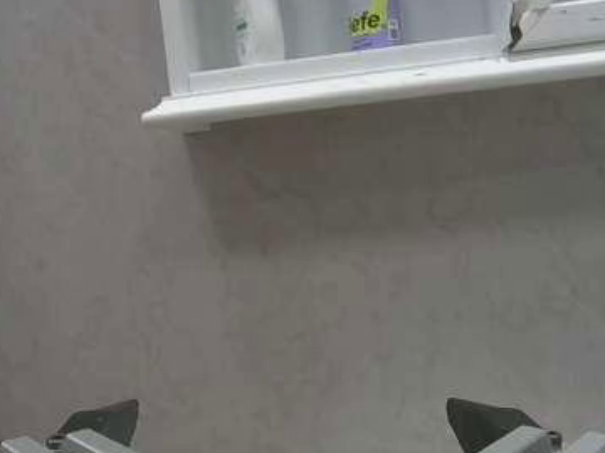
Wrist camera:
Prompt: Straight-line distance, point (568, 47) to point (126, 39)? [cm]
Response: 40.7

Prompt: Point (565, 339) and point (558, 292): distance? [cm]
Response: 4.7

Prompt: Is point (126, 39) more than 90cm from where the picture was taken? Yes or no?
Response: No.

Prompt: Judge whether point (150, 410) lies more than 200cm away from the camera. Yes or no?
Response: No.

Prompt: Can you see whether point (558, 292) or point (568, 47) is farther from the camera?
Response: point (558, 292)

